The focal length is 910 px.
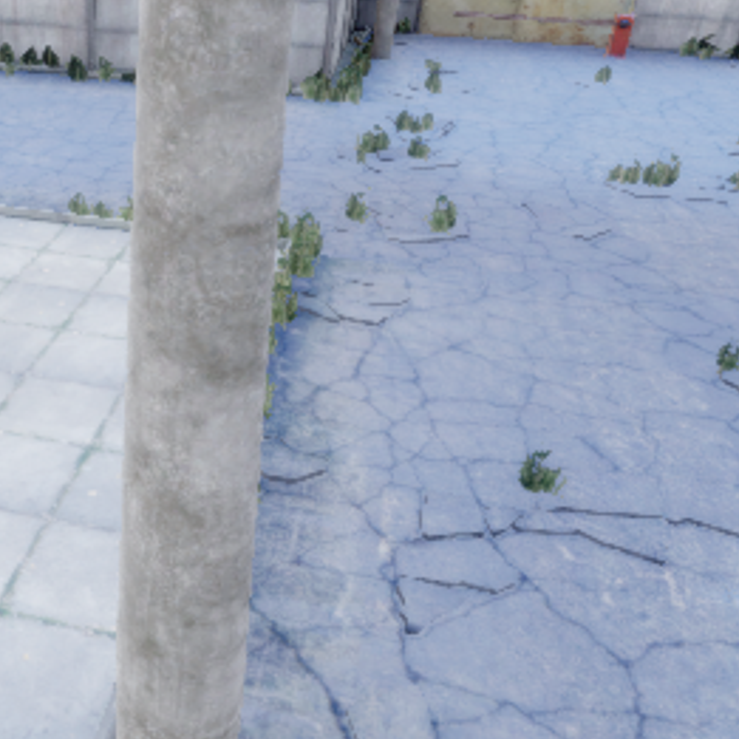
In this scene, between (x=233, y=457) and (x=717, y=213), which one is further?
(x=717, y=213)

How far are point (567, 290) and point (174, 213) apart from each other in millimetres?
9879

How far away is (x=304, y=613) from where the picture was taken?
6.30m

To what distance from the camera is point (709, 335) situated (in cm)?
1122

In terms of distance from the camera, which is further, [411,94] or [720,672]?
[411,94]

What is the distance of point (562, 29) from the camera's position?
28054mm

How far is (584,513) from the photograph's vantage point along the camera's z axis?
307 inches

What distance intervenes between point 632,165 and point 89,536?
13371 mm

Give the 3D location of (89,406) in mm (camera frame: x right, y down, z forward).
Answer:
(-2607, 340, 8047)

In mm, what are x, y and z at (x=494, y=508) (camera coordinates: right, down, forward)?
(896, 1089, 7652)

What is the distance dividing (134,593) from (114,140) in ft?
45.5

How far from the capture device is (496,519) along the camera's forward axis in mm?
7527

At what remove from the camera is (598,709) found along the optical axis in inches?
239

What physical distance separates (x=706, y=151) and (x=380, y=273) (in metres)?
9.49

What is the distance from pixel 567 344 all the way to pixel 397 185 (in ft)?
17.5

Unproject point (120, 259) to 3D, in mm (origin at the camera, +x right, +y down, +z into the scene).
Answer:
(-3174, -1407, 11045)

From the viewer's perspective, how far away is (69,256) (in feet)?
35.8

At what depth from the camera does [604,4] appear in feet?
90.9

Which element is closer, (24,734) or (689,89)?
(24,734)

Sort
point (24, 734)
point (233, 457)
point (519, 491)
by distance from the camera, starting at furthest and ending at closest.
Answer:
point (519, 491)
point (24, 734)
point (233, 457)

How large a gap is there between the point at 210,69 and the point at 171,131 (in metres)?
0.20

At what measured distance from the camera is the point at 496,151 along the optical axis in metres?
17.2

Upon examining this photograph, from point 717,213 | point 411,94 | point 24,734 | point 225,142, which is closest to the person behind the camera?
point 225,142
